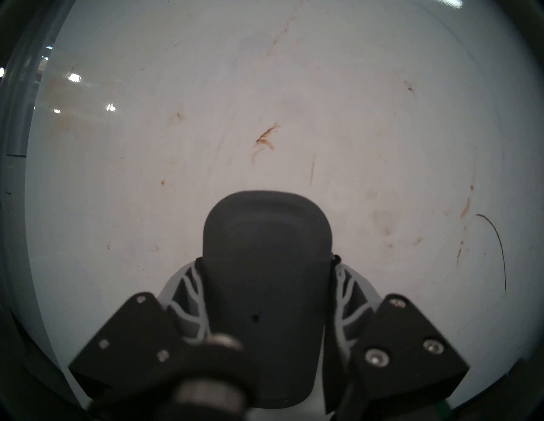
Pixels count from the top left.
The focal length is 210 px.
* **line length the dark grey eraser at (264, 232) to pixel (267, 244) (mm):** 6
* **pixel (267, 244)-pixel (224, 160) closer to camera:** pixel (267, 244)
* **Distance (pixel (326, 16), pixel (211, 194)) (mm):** 121
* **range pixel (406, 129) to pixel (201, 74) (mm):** 118
